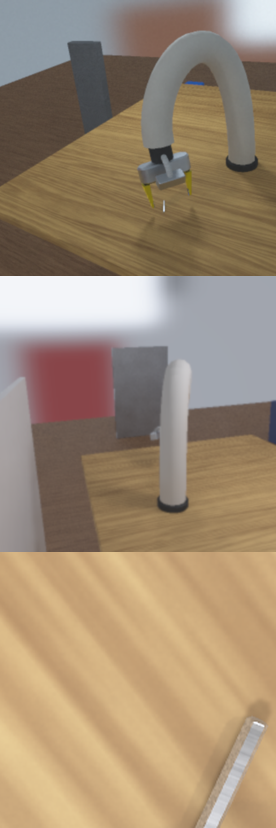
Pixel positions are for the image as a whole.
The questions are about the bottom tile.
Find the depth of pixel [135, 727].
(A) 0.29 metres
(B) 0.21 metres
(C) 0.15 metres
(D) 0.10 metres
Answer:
(D) 0.10 metres
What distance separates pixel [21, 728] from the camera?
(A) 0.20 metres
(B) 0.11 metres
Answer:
(B) 0.11 metres
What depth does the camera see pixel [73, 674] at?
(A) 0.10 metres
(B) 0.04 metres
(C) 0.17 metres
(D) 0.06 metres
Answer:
(A) 0.10 metres
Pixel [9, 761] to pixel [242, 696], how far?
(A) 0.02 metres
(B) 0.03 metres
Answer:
(B) 0.03 metres
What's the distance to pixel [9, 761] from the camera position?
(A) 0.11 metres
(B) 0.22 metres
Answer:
(A) 0.11 metres
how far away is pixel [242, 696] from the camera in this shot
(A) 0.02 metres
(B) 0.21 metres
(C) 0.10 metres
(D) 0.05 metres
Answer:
(C) 0.10 metres
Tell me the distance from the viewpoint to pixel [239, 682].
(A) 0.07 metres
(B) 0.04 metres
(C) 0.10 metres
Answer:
(C) 0.10 metres
